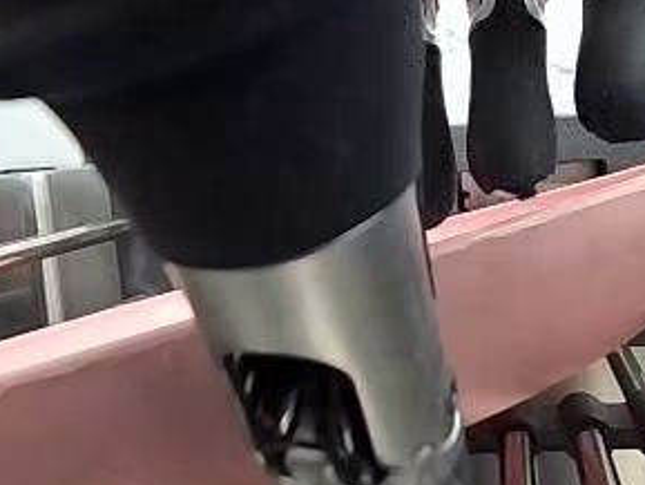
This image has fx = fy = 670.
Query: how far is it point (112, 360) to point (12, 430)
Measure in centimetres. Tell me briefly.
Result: Measured point to point, point (112, 360) and point (12, 430) are 2.0 cm apart.
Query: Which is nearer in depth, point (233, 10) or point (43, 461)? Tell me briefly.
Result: Of point (233, 10) and point (43, 461), the camera is closer to point (233, 10).
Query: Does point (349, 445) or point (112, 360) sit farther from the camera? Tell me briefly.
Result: From the camera's viewpoint, the farther of point (349, 445) and point (112, 360) is point (112, 360).
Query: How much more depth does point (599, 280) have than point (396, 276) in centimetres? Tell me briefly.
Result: Behind point (396, 276), at a greater camera distance, sits point (599, 280), by 4.4 cm.
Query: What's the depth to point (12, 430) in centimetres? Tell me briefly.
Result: Along the camera's viewing axis, point (12, 430) is 10.2 cm out.
